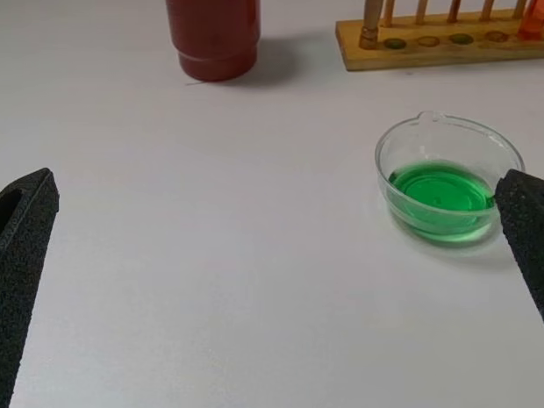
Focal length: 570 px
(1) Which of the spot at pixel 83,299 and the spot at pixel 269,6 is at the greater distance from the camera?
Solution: The spot at pixel 269,6
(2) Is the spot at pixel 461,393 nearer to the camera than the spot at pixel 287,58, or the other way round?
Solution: The spot at pixel 461,393
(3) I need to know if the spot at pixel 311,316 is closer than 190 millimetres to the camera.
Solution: No
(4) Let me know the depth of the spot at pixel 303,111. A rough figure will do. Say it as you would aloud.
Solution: Four hundred sixty-one millimetres
